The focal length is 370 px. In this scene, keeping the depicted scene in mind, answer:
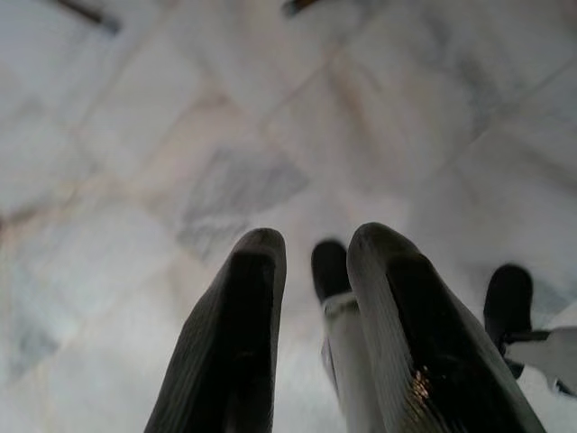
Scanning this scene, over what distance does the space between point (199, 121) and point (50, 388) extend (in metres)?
0.586

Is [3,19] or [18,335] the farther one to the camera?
[3,19]

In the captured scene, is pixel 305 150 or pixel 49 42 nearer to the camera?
pixel 305 150

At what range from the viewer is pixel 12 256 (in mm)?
703

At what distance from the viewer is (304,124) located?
2.207 ft

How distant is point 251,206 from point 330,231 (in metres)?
0.151

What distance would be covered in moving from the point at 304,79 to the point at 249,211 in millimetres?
265

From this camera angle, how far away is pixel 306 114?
673mm

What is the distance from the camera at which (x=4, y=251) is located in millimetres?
704

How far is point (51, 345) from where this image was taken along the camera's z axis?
696 millimetres

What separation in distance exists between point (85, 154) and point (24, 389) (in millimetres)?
466

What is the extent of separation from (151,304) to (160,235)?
0.427ft

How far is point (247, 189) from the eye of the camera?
67.6 cm

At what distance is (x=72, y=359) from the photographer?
694mm

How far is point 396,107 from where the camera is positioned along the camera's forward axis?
2.186 feet

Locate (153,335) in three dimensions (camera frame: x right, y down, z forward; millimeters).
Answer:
(-260, 223, 685)

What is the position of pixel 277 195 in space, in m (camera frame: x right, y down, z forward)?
(-0.027, -0.040, 0.672)

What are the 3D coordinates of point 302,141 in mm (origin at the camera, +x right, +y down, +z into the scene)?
(20, -139, 672)

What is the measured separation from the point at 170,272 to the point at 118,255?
0.107 metres

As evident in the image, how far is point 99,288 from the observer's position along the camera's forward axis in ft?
2.268
